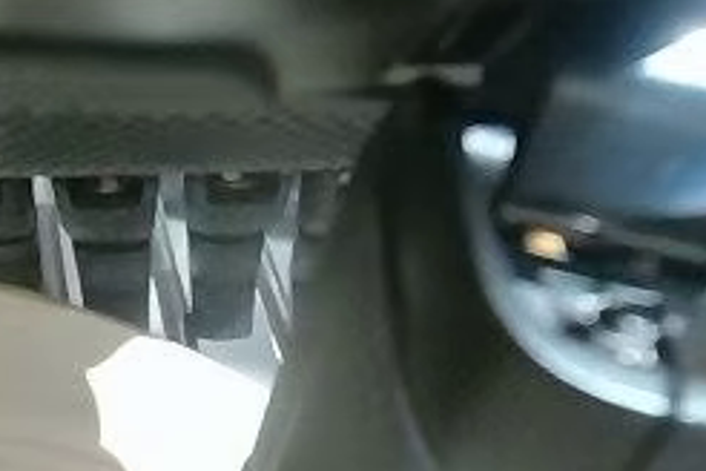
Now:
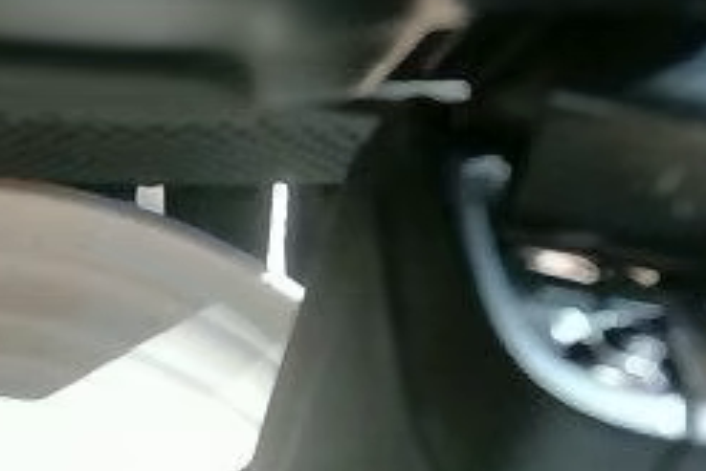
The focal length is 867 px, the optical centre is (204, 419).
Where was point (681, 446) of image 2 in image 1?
on the gripper
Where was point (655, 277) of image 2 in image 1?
on the gripper
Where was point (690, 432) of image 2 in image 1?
on the gripper
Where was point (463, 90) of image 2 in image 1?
on the gripper
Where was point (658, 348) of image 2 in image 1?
on the gripper
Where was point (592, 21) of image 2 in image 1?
on the gripper
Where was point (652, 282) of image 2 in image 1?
on the gripper
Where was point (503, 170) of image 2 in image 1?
on the gripper
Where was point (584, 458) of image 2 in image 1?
on the gripper
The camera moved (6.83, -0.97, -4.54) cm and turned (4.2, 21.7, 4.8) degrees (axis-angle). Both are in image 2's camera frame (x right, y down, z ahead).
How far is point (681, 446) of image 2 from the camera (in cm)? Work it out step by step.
Match in image 1: it moves with the camera, so can't triangulate
Depth: about 4.7 cm
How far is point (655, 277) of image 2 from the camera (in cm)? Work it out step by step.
Match in image 1: it moves with the camera, so can't triangulate
Depth: about 5.2 cm
